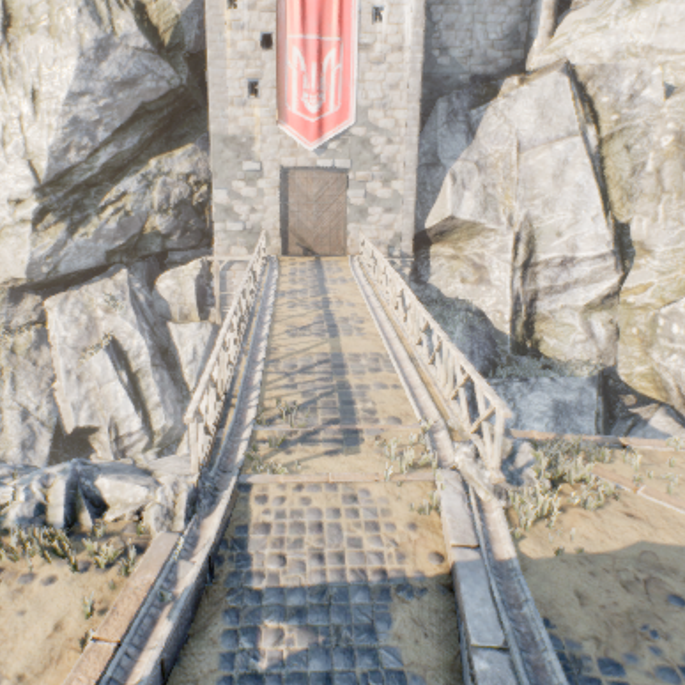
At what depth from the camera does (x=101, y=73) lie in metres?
22.6

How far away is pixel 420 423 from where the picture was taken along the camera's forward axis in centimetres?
1021

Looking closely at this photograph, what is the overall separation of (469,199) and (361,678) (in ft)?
72.5

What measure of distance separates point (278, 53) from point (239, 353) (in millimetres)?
15354

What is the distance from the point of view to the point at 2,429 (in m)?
23.2

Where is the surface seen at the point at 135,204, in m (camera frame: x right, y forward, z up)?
(-9.35, 24.72, 6.27)

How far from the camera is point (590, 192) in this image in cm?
2343

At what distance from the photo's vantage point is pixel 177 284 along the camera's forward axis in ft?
86.3

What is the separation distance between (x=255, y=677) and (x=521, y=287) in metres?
20.8

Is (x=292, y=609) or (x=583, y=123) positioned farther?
(x=583, y=123)

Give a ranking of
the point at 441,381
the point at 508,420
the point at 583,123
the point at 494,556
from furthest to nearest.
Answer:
1. the point at 583,123
2. the point at 508,420
3. the point at 441,381
4. the point at 494,556

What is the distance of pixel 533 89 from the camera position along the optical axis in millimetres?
24745

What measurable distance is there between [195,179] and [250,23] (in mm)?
7125

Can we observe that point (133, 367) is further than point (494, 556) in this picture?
Yes

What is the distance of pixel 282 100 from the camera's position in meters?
23.2

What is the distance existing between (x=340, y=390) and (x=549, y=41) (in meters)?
22.6

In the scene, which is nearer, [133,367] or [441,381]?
[441,381]

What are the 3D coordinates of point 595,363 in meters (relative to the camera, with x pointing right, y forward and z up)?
(9.78, 22.50, -0.72)

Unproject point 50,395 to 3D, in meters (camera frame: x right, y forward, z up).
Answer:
(-12.56, 24.16, -2.20)

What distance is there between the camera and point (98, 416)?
23969 mm

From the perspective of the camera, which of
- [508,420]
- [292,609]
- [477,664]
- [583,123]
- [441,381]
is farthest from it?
[583,123]

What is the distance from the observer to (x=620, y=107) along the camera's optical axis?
944 inches

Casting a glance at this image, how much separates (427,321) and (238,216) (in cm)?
1500
